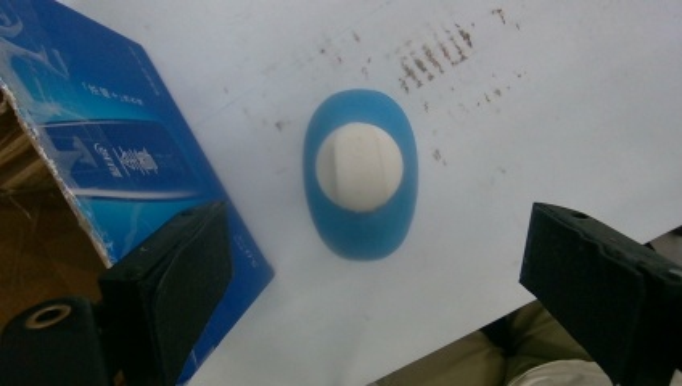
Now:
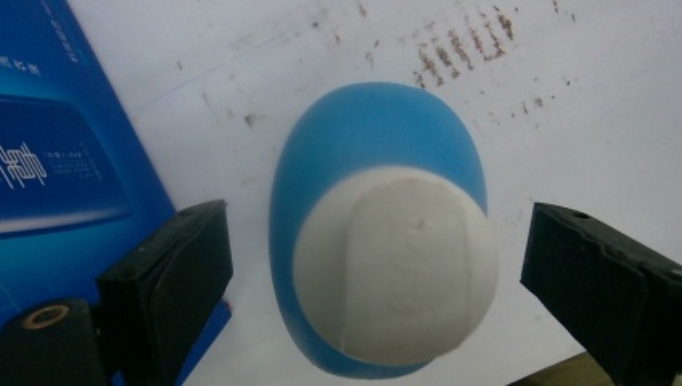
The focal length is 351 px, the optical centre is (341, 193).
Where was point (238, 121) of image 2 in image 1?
[271, 127]
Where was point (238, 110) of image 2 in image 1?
[270, 118]
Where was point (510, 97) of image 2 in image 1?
[475, 90]
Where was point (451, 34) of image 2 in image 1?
[424, 48]
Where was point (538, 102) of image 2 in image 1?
[497, 92]
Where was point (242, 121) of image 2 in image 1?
[273, 127]
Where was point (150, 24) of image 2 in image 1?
[203, 63]
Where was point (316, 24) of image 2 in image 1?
[323, 51]
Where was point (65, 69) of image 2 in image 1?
[153, 100]
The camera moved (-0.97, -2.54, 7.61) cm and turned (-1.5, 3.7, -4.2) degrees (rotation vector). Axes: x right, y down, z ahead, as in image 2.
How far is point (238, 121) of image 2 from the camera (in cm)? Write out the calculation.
Match in image 1: (271, 127)
Lens distortion: small
Without the rotation = (271, 127) rotated by (1.5, -3.7, 4.2) degrees = (252, 110)
Disparity in x = 252 − 238 = 14 px
Pixels from centre = 252 − 341 = -89 px
Depth = (focal length × move right − pixels from centre × move ahead) / disparity = (351 × (-0.97) − (-89) × 7.61) / 14 = (-340.47 − (-677.29)) / 14 = 336.82 / 14 = 24.1 cm
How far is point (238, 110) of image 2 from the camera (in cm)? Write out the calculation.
Match in image 1: (270, 118)
Lens distortion: small
Without the rotation = (270, 118) rotated by (1.5, -3.7, 4.2) degrees = (252, 101)
Disparity in x = 252 − 238 = 14 px
Pixels from centre = 252 − 341 = -89 px
Depth = (focal length × move right − pixels from centre × move ahead) / disparity = (351 × (-0.97) − (-89) × 7.61) / 14 = (-340.47 − (-677.29)) / 14 = 336.82 / 14 = 24.1 cm
